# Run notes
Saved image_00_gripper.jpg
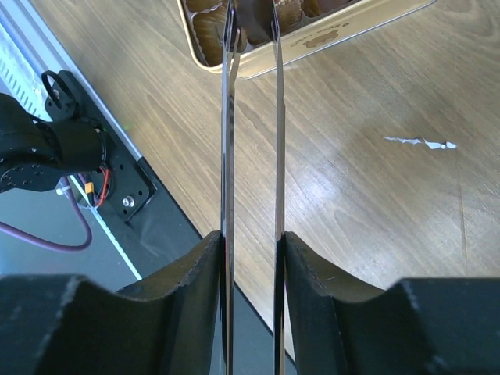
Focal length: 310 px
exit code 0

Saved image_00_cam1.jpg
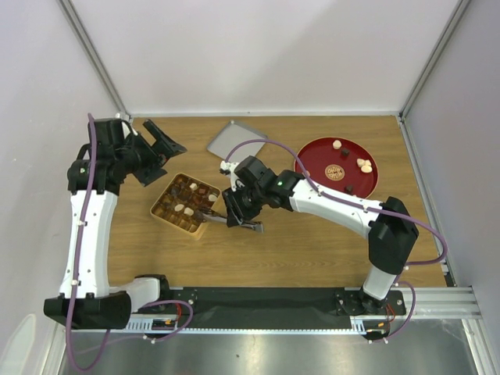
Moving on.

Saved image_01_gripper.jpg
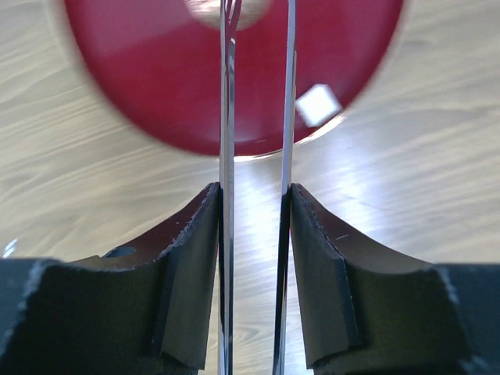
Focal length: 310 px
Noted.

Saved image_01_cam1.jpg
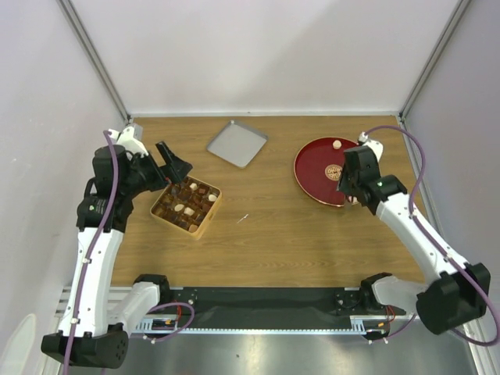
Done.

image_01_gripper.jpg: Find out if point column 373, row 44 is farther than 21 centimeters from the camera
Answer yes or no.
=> Yes.
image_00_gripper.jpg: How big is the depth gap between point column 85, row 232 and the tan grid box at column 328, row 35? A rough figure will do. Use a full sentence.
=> Depth-wise, point column 85, row 232 exceeds the tan grid box at column 328, row 35 by 22 centimeters.
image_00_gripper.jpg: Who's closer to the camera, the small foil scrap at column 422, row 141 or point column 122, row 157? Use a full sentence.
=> Comparing the small foil scrap at column 422, row 141 and point column 122, row 157, the smaller distance from the camera belongs to the small foil scrap at column 422, row 141.
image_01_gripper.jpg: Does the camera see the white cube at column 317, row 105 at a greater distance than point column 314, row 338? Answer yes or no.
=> Yes.
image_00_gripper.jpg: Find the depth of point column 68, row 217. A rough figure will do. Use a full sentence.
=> Relative to the camera, point column 68, row 217 sits at a depth of 45 centimeters.
